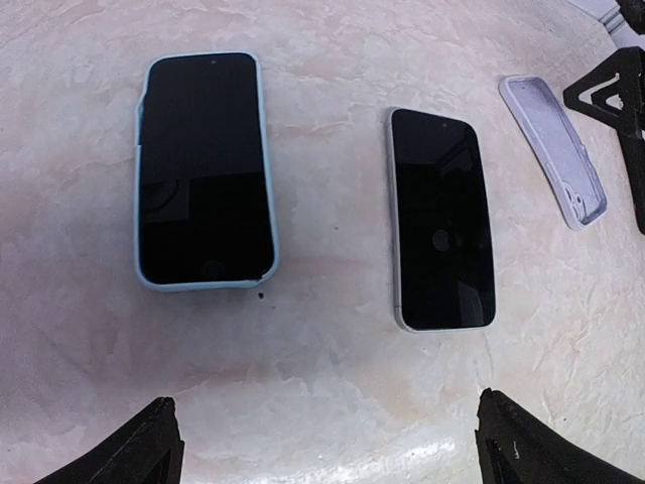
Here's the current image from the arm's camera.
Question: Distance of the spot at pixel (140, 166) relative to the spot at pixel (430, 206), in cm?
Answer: 17.3

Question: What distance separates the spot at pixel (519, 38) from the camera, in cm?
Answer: 31.3

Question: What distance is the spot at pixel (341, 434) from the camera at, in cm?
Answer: 17.8

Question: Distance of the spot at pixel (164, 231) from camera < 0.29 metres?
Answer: yes

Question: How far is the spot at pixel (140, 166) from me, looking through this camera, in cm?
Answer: 17.5

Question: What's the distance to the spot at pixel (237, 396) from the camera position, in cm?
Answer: 17.1

